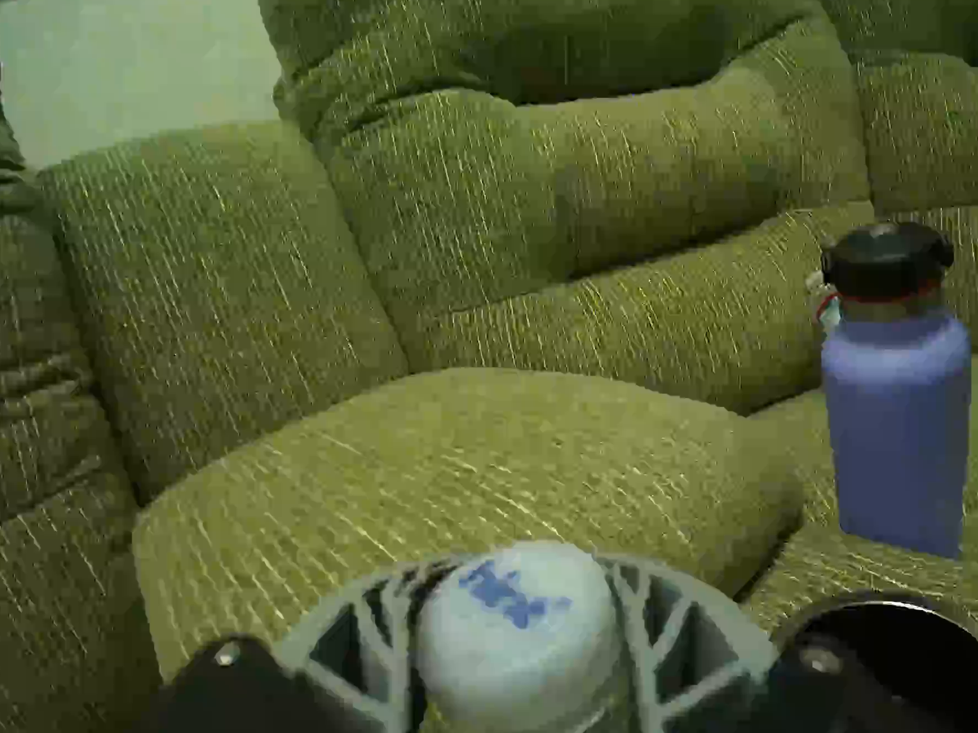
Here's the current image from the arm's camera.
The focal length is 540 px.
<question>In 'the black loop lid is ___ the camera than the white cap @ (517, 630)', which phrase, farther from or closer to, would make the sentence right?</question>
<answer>farther from</answer>
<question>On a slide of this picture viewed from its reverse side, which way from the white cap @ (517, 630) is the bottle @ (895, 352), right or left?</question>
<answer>left</answer>
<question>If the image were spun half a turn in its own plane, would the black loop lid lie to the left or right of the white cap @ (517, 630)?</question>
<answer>left</answer>
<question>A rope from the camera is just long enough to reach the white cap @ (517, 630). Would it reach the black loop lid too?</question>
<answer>no</answer>
